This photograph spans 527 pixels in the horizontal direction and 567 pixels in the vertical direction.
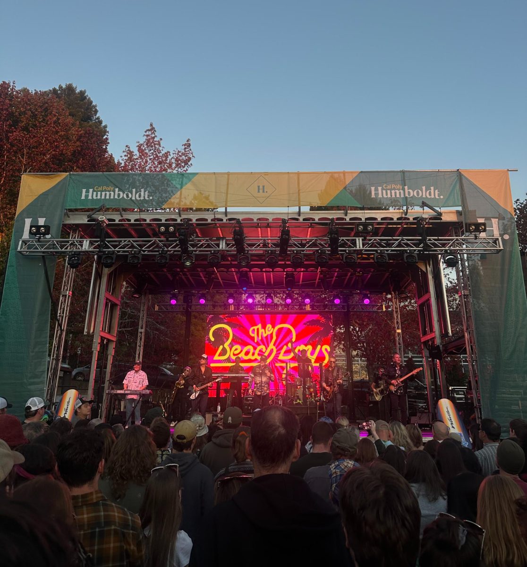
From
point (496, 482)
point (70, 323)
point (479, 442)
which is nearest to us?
point (496, 482)

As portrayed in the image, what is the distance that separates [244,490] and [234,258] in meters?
12.8

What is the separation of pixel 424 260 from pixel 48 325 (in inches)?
441

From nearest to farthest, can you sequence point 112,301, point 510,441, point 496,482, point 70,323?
point 496,482 < point 510,441 < point 112,301 < point 70,323

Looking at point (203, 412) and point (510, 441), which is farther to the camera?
point (203, 412)

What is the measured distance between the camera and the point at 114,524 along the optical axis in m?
2.02

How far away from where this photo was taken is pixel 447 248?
11.6 m

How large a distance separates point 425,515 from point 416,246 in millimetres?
9796

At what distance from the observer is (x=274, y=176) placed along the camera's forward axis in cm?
1217

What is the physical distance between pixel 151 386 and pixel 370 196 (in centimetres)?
1186

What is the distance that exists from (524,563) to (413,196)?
11.1 meters

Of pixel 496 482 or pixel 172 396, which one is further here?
pixel 172 396

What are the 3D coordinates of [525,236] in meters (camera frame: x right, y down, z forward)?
(13.65, -2.45, 22.17)

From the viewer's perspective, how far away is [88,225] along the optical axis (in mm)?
12797

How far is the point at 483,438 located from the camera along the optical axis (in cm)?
502

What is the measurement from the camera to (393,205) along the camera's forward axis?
11844 millimetres

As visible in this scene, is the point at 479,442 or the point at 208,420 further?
the point at 208,420

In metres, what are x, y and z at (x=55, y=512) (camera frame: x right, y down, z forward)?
(-0.57, 0.63, 1.17)

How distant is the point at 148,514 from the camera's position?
8.18ft

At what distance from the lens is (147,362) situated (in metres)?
22.0

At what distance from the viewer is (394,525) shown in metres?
1.50

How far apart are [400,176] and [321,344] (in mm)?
7797

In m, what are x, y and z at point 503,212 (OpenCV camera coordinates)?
(6.80, -2.01, 12.05)
